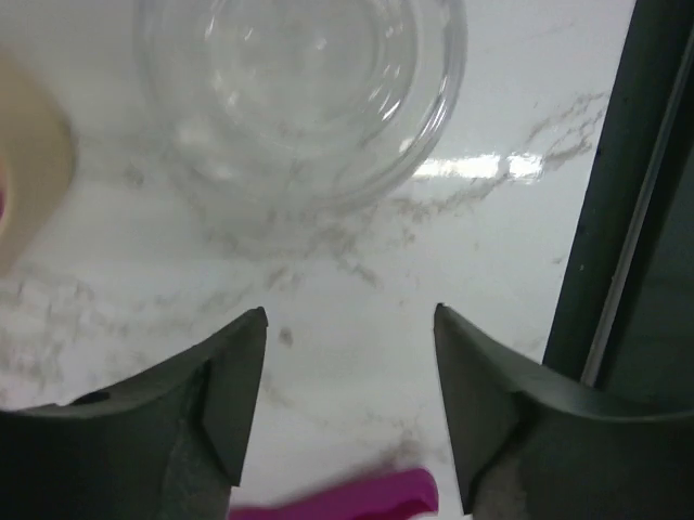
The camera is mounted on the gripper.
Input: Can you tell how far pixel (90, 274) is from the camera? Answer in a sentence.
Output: Pixel (90, 274) lies at roughly 20.0 centimetres from the camera.
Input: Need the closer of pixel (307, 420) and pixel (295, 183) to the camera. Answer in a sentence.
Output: Comparing pixel (307, 420) with pixel (295, 183), the nearer to the camera is pixel (295, 183).
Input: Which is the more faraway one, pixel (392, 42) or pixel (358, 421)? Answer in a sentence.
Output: Between pixel (358, 421) and pixel (392, 42), the one that lies farther from the camera is pixel (358, 421).
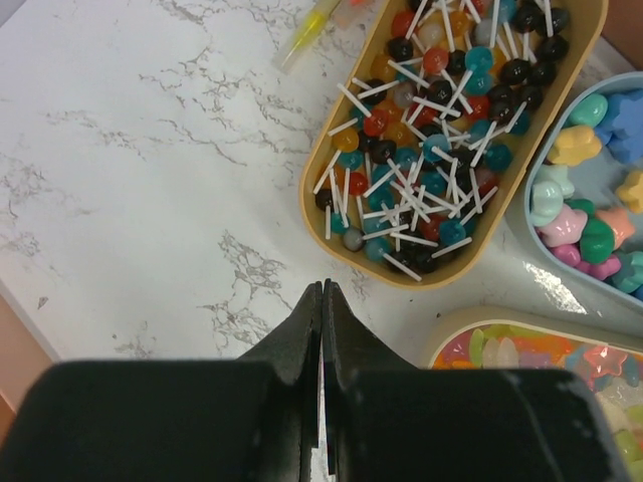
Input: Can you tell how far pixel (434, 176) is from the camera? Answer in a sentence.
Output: Pixel (434, 176) lies at roughly 22.6 centimetres from the camera.
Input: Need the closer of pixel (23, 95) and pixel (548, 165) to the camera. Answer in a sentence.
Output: Comparing pixel (23, 95) with pixel (548, 165), the nearer to the camera is pixel (548, 165).
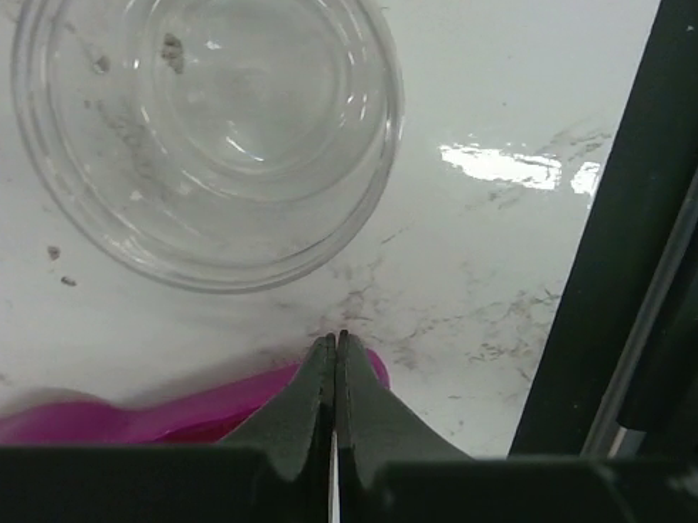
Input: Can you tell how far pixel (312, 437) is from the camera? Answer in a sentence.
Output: Pixel (312, 437) lies at roughly 7.9 centimetres from the camera.
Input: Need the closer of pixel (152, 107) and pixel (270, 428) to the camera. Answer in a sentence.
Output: Comparing pixel (152, 107) with pixel (270, 428), the nearer to the camera is pixel (270, 428).
